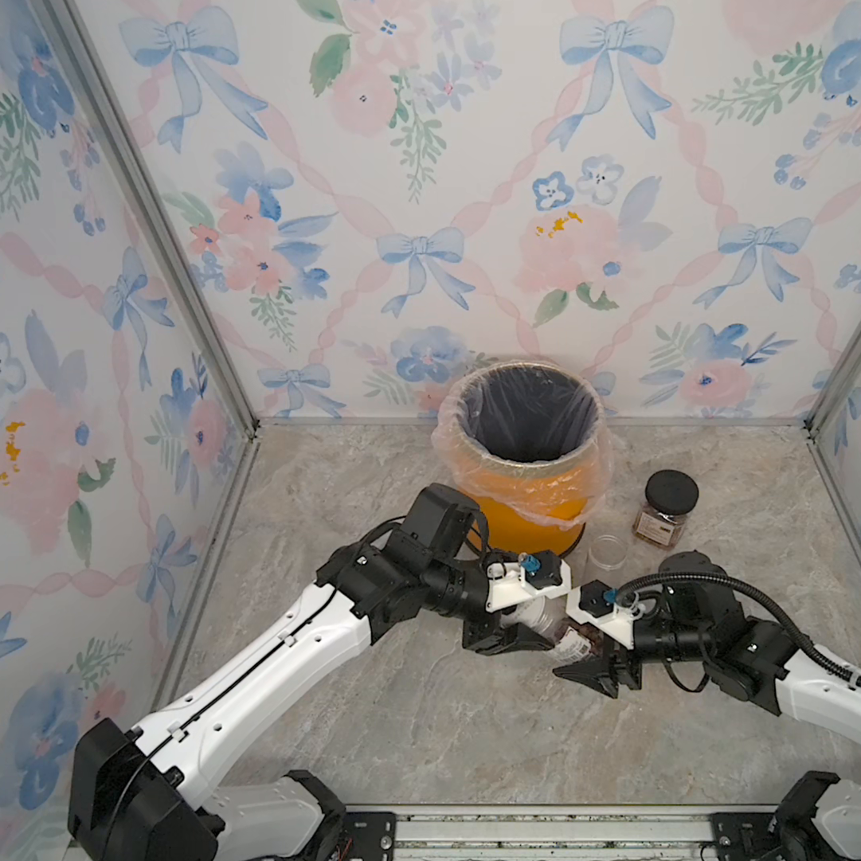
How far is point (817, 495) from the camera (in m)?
1.12
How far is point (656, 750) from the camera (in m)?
0.84
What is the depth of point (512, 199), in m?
0.92
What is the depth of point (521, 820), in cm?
78.8
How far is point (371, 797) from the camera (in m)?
0.80
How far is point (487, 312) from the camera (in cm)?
107.3
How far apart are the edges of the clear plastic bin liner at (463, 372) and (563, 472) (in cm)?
23.7
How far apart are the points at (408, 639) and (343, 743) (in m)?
0.17
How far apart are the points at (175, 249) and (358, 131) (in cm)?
35.7
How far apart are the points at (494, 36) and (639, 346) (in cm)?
56.0
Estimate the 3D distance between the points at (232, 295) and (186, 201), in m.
0.16
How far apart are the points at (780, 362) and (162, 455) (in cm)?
113.2
